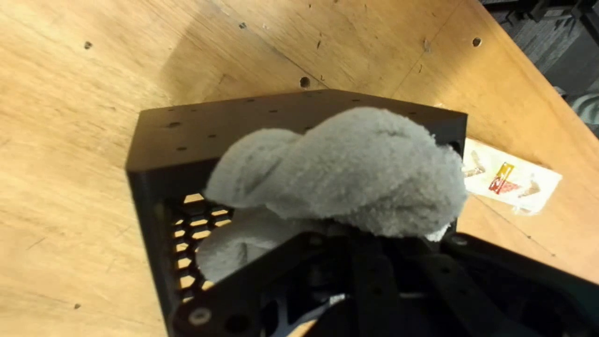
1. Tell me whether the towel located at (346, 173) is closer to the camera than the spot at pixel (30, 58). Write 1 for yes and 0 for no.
1
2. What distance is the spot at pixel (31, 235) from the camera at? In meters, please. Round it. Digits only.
0.30
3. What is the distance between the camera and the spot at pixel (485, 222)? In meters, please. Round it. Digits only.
0.43
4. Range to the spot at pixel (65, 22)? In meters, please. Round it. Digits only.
0.24
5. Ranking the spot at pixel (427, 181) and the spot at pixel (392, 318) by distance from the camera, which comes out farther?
spot at pixel (427, 181)
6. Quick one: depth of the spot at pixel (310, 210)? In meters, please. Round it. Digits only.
0.12
